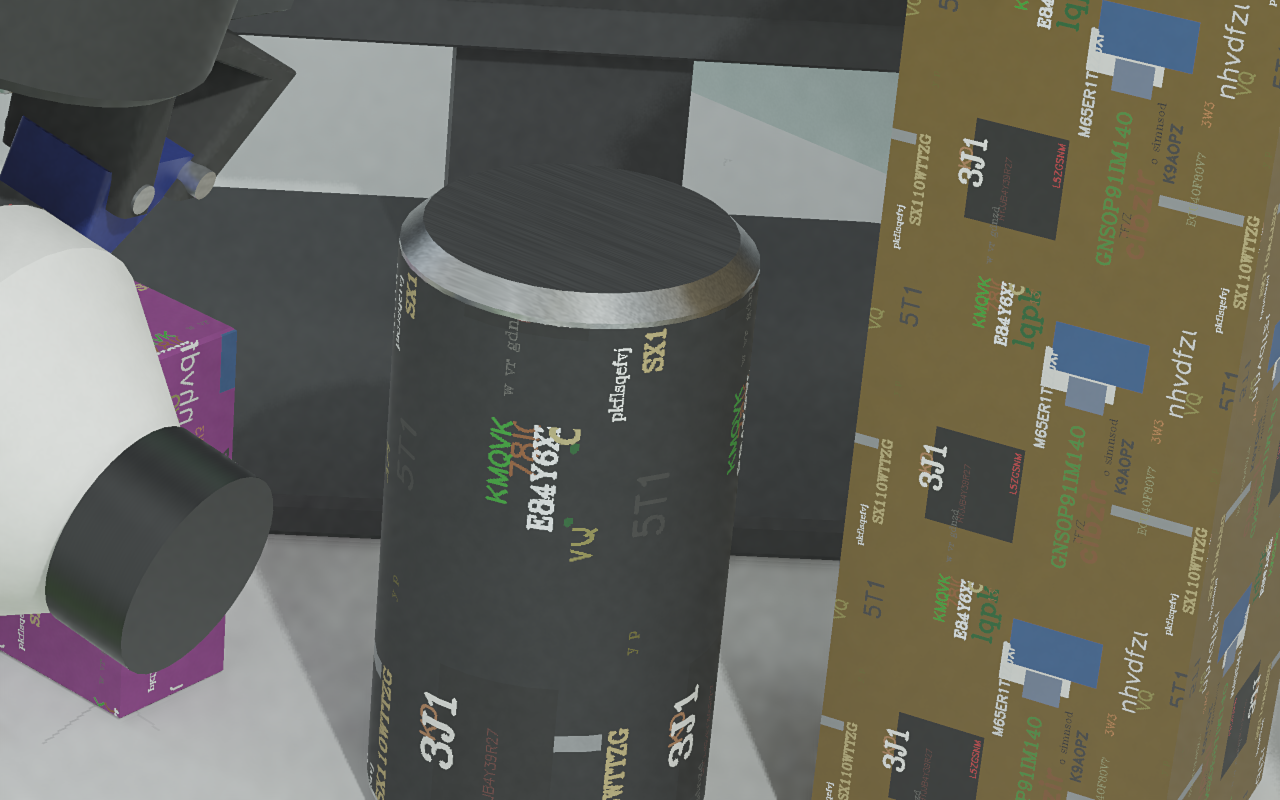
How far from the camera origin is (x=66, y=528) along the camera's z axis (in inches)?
19.33

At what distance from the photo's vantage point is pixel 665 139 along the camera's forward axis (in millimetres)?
901

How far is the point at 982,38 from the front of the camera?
66.0 cm

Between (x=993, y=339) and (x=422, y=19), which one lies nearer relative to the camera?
(x=993, y=339)

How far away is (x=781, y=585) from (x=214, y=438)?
0.473 feet

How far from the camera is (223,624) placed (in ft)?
2.56

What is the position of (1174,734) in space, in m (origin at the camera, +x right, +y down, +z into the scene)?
(0.096, 0.060, 0.695)

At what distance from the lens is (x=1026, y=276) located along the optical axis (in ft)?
2.21

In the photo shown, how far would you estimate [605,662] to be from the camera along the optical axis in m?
0.71

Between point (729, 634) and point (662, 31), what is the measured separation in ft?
0.48

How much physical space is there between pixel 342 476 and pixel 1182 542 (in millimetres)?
233

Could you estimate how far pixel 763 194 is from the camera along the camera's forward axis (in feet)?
3.39

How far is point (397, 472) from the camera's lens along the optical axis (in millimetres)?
709

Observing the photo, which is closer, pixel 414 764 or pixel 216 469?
pixel 216 469

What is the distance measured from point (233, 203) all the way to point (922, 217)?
33.5 cm

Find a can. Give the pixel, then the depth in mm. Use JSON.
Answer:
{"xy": [559, 487], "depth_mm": 688}

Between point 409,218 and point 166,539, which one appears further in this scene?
point 409,218

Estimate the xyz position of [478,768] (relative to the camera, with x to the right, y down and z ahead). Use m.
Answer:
(-0.030, 0.068, 0.716)
